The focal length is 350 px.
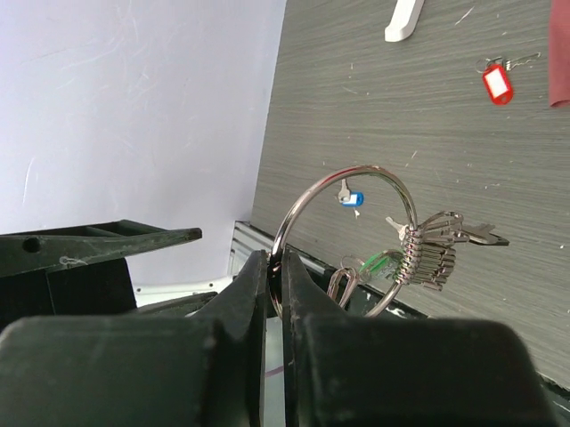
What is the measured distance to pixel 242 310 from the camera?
83 millimetres

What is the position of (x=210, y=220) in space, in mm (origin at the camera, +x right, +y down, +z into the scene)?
(-166, 6, 838)

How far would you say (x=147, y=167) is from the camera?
729mm

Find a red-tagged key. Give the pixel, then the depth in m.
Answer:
(497, 82), 0.383 m

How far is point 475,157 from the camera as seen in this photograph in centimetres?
40.3

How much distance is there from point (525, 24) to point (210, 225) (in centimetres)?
67.7

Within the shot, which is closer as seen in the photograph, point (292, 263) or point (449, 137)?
point (292, 263)

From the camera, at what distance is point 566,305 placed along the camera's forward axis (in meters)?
0.327

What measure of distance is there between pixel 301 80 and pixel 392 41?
0.235 meters

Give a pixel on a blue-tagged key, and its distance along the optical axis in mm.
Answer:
[352,197], 556 mm

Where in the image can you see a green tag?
(383, 264)

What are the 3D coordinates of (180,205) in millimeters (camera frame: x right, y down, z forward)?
(-225, -26, 788)

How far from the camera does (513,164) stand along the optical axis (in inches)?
14.58

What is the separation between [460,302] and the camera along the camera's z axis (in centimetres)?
41.0

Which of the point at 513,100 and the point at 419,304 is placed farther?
the point at 419,304

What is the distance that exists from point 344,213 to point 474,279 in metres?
0.226

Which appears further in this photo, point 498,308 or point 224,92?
point 224,92

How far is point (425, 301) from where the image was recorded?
44.7 centimetres

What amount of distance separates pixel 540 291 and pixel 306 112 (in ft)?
1.553

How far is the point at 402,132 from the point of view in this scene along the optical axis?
0.488 m
